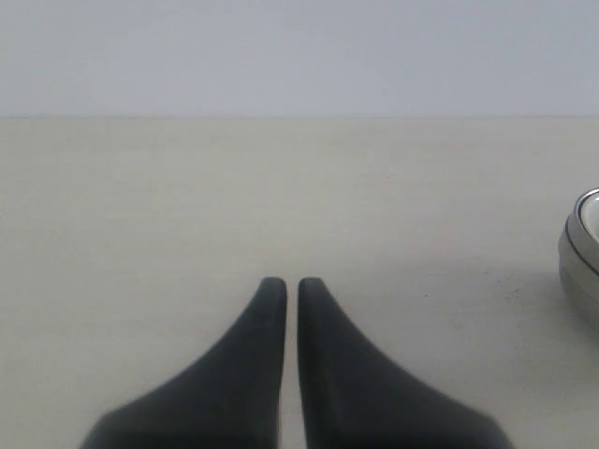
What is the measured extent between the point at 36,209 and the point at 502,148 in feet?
1.82

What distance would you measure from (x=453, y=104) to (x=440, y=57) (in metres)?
0.07

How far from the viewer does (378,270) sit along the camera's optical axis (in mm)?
406

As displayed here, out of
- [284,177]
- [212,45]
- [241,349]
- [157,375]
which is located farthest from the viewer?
[212,45]

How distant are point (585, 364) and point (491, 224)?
165 mm

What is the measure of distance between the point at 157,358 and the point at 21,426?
0.09 meters

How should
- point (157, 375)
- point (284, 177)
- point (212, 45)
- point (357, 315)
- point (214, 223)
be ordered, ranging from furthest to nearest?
point (212, 45) → point (284, 177) → point (214, 223) → point (357, 315) → point (157, 375)

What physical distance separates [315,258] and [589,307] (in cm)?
21.4

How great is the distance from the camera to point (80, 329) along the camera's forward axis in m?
0.35

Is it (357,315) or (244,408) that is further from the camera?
(357,315)

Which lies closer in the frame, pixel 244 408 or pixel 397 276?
pixel 244 408

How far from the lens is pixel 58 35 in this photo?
23.83 inches

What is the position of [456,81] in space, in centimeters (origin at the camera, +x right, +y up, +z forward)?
(22.4, 17.2, 65.4)

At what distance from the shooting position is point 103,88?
2.126 ft

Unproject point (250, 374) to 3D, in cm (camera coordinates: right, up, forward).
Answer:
(-0.7, -2.6, 7.0)

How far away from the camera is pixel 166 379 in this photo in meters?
0.31

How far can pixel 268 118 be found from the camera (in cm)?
68.0

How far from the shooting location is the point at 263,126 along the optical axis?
655 mm

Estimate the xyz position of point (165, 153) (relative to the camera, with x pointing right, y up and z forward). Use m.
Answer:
(-0.167, 0.063, 0.581)

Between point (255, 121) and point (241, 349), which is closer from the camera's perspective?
point (241, 349)

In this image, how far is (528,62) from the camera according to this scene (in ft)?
2.10

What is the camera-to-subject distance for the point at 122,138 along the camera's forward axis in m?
0.61

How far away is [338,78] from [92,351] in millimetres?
469
